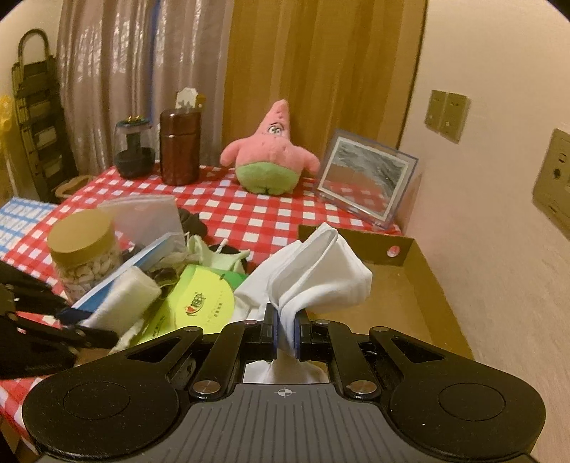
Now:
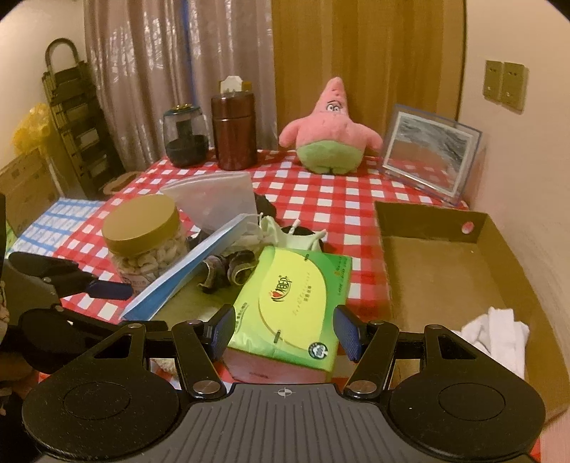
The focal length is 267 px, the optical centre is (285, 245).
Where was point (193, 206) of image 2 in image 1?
[128, 223]
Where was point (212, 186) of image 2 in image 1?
[145, 206]
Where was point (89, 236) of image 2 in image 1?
[38, 242]
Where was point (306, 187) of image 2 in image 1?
[241, 206]
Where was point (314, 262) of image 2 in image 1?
[228, 281]
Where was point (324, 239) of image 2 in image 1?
[249, 258]
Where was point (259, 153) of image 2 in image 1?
[202, 169]
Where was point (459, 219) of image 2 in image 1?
[385, 243]
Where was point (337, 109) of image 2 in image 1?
[279, 131]
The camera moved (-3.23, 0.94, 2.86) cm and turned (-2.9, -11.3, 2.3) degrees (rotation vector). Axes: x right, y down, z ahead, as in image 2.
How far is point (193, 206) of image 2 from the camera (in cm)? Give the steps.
In image 1: (128, 223)
Lens distortion: too large to triangulate
Depth ~ 27.6 cm
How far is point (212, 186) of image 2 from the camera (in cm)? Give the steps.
In image 1: (145, 206)
Lens distortion: too large to triangulate
Depth ~ 26.3 cm
